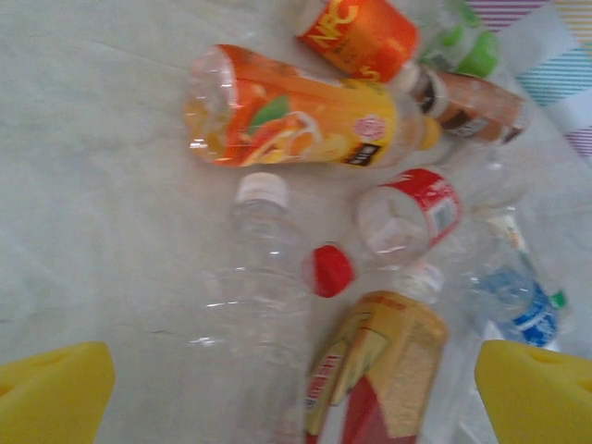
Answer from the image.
Question: Give the pixel coordinates of an orange-labelled bottle.
Answer: [296, 120]

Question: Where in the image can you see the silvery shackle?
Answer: Not in view.

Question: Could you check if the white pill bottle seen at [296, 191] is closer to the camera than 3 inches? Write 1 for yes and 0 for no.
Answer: Not in the image.

Question: I'd like the distance from the camera to the spot at pixel [470, 205]. Give it in inches. Number only.
Answer: 14

Question: Give a pixel on a red cap, and its distance along the optical axis in inches.
Answer: [327, 269], 8 inches

